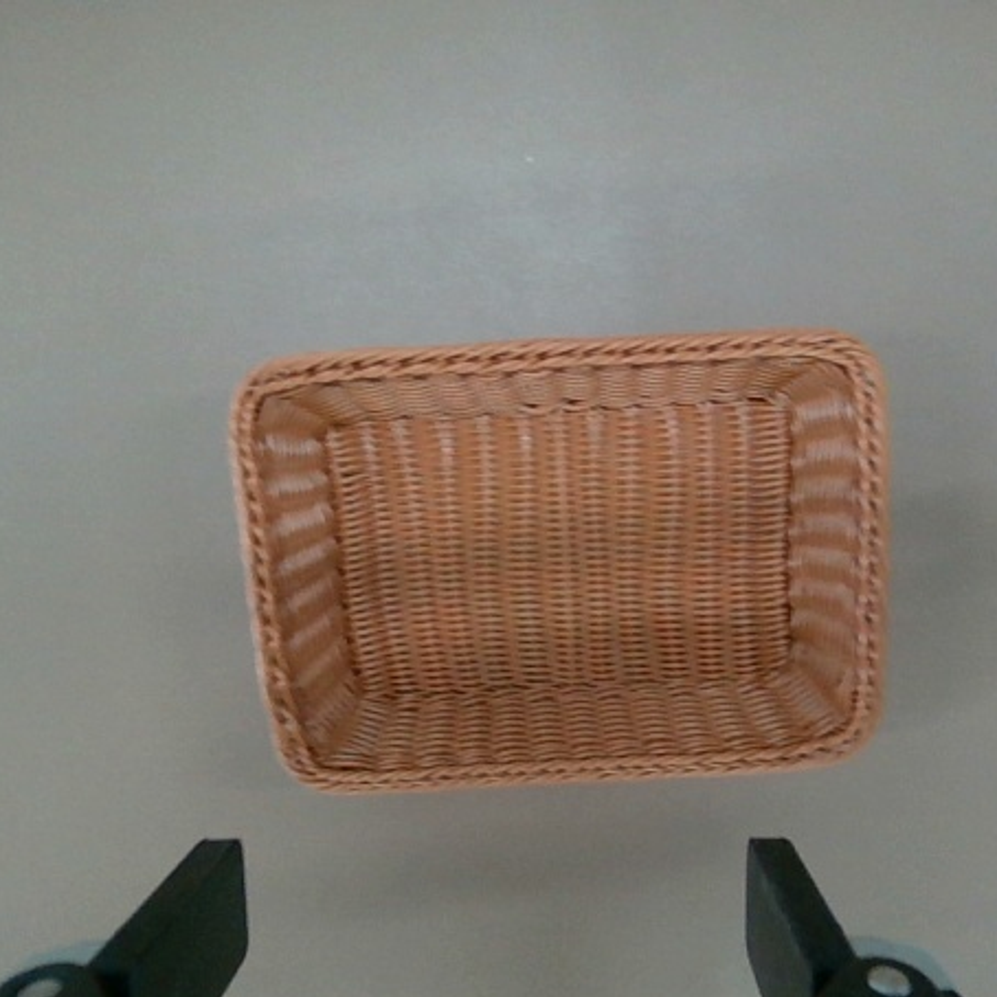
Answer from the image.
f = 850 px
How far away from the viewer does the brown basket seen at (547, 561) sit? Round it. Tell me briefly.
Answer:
Depth: 51 cm.
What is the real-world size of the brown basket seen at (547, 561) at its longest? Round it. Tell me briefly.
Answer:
Around 34 cm long.
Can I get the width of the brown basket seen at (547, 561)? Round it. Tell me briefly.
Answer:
24 cm
